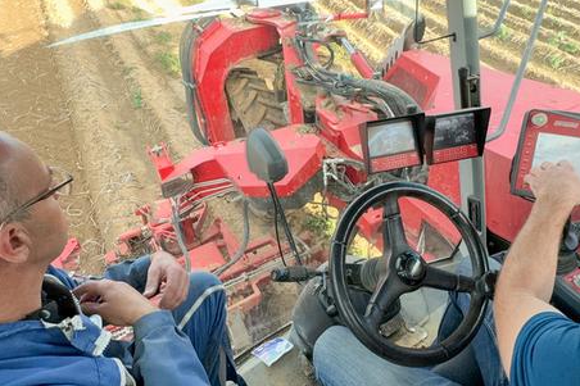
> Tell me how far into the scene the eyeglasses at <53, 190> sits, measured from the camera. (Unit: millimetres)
In camera coordinates, the eyeglasses at <53, 190> has a depth of 865 millimeters.
